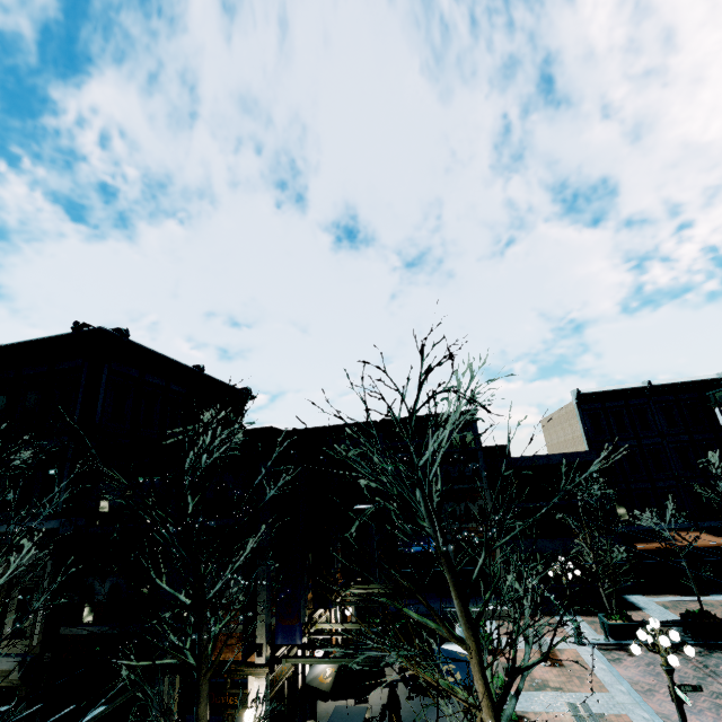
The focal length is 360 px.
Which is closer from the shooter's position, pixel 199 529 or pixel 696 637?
pixel 199 529

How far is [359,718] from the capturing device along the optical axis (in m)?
11.5

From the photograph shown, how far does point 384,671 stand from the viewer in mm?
11766

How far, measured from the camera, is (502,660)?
53.0 ft

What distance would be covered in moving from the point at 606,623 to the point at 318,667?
1459 centimetres

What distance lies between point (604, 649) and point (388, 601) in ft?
58.5

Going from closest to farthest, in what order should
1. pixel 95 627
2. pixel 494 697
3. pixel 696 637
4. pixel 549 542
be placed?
pixel 494 697
pixel 95 627
pixel 696 637
pixel 549 542

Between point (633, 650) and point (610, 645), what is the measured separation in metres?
9.71

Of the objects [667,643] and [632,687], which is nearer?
[667,643]

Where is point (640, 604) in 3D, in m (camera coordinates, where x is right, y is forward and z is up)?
(16.51, 21.34, -14.37)

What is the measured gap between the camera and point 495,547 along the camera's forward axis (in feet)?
18.0

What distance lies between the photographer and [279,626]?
10.0m

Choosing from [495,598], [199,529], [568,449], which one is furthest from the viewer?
[568,449]

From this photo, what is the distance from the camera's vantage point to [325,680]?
11.3 meters

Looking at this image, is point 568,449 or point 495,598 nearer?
point 495,598

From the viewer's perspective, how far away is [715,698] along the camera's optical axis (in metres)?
12.6

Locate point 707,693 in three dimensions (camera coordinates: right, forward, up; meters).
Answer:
(12.45, 12.96, -11.93)

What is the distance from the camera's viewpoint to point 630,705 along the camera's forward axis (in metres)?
12.4

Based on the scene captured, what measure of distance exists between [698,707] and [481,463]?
14.3 metres

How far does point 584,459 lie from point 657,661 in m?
12.8

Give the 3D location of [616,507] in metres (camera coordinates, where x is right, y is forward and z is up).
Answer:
(18.41, 26.02, -10.53)

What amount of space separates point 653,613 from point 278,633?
21862mm

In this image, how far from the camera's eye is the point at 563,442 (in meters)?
35.2
